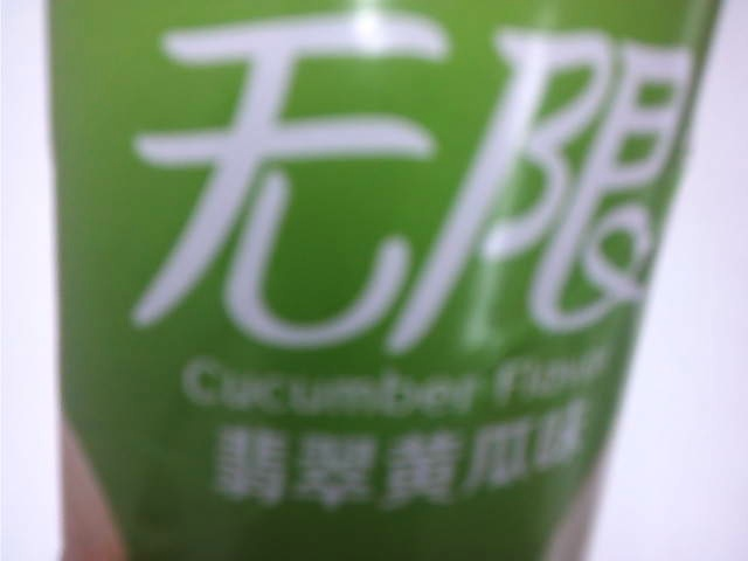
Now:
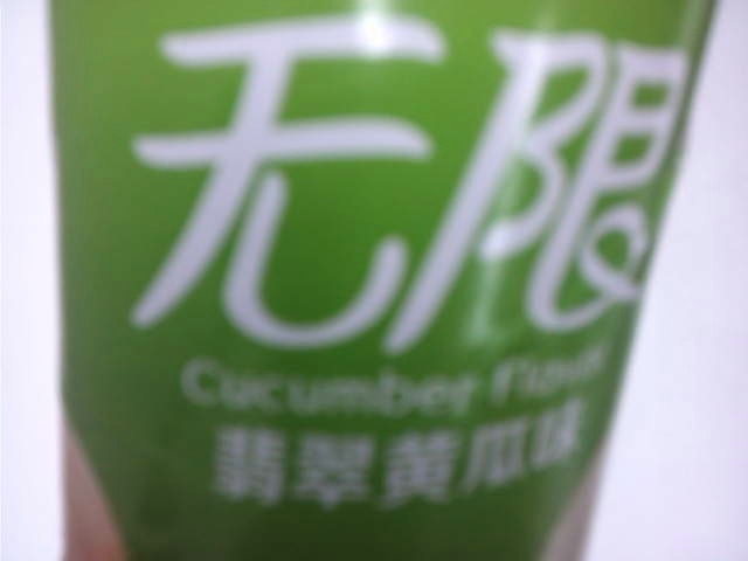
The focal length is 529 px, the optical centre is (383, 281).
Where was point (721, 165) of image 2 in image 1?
out of view
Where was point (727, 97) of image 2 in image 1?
out of view
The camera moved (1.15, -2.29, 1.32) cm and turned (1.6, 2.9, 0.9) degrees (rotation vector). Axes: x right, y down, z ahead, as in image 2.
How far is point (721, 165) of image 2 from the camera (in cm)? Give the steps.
Same point in image 1: out of view, so can't triangulate
Depth ~ 23.5 cm
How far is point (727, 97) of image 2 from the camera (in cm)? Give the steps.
Same point in image 1: out of view, so can't triangulate
Depth ~ 23.7 cm
